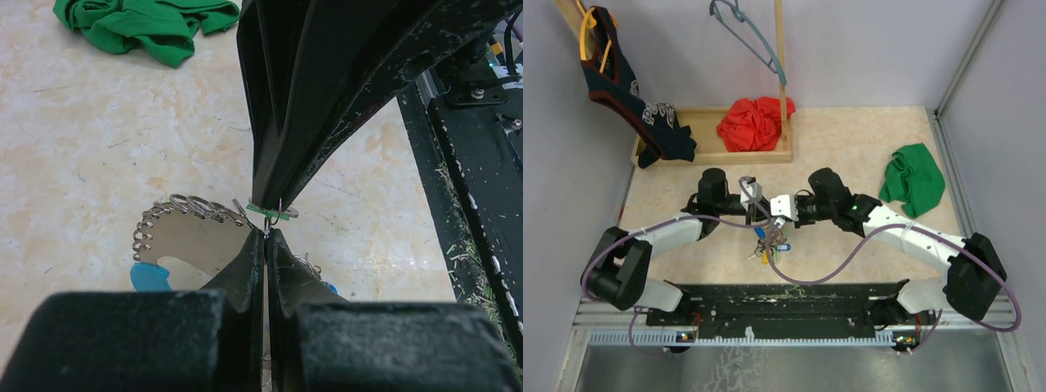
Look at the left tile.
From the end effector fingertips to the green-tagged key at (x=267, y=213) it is 15 millimetres.
